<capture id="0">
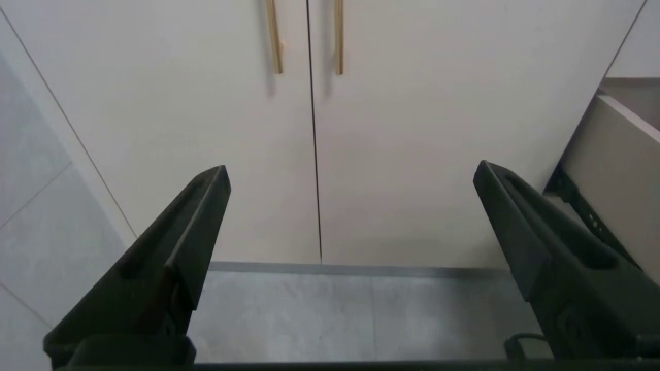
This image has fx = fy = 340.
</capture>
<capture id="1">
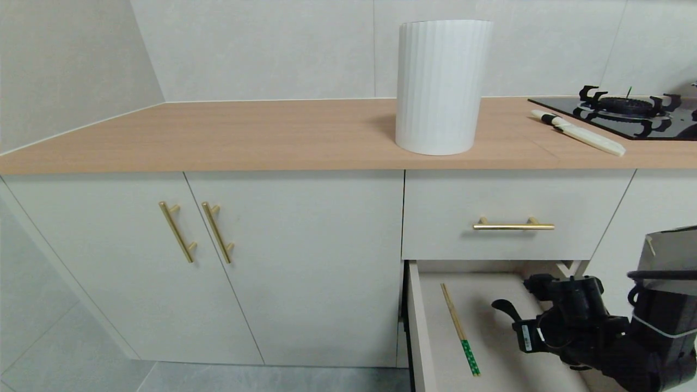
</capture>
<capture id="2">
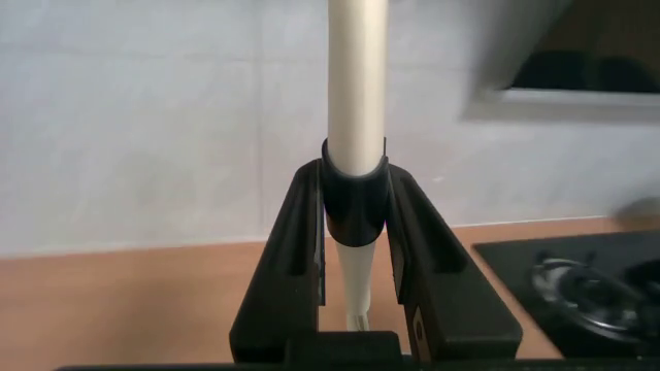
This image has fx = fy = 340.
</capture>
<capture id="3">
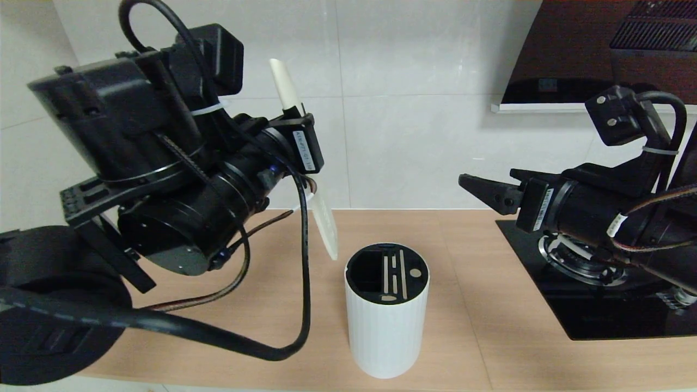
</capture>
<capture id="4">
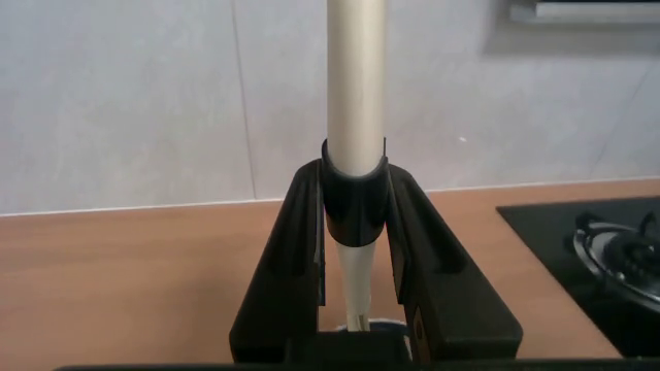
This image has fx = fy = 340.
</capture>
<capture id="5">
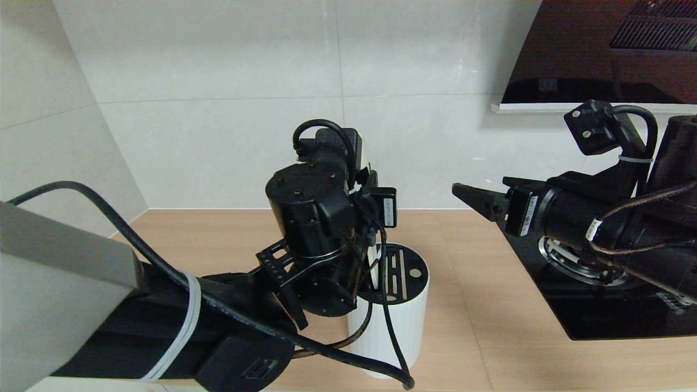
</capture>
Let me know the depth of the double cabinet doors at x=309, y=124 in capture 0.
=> The camera is 20.6 in from the double cabinet doors at x=309, y=124 in capture 0.
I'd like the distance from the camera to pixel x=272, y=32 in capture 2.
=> Roughly 21.8 in from the viewpoint.
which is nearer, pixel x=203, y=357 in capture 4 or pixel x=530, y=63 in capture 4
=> Closer: pixel x=203, y=357 in capture 4
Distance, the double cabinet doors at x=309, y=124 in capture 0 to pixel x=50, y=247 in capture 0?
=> About 19.0 in.
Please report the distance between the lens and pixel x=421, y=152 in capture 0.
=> Maybe 21.8 in.
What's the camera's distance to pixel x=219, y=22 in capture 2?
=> About 20.8 in from the camera.
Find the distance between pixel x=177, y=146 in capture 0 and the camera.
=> That's 22.1 in.
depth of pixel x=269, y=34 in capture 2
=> Its depth is about 21.8 in.
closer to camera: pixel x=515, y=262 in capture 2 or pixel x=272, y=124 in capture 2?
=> Pixel x=272, y=124 in capture 2, it seems.
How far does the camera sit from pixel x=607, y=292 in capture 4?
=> Approximately 21.3 in.
